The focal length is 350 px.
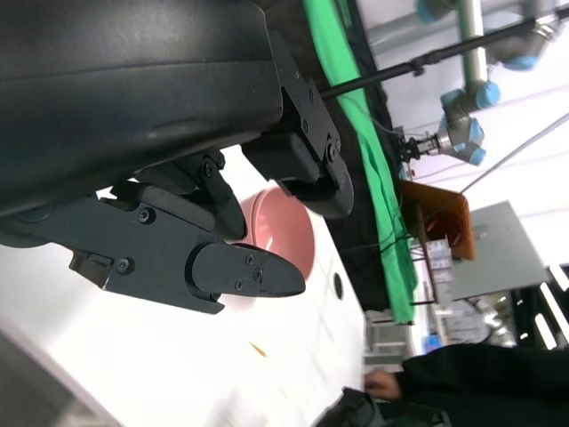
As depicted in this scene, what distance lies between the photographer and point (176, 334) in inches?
12.09

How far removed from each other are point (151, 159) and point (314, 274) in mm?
601

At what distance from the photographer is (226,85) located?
0.077m

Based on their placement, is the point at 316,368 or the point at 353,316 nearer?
the point at 316,368

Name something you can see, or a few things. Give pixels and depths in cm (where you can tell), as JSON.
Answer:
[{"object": "person", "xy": [462, 391], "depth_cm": 73.1}, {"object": "pink bowl", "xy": [280, 236]}]

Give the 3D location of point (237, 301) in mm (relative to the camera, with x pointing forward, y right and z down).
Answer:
(407, -59, 101)

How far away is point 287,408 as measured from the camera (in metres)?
0.452

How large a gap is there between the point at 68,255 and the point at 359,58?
3.448ft

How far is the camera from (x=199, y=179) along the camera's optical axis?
0.438ft

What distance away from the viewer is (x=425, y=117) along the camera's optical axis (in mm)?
1995

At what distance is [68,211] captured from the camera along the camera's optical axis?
75mm

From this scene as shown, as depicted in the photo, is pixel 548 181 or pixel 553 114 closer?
pixel 553 114

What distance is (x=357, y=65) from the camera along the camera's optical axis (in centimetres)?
103.1

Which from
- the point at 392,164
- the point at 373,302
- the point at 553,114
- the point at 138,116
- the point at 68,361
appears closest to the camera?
the point at 138,116

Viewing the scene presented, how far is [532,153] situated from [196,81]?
233.5 centimetres

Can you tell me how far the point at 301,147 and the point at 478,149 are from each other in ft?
5.101

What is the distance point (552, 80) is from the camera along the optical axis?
171.7 cm

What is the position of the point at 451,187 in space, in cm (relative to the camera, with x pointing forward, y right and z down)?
(211.3, 97.4, -16.0)
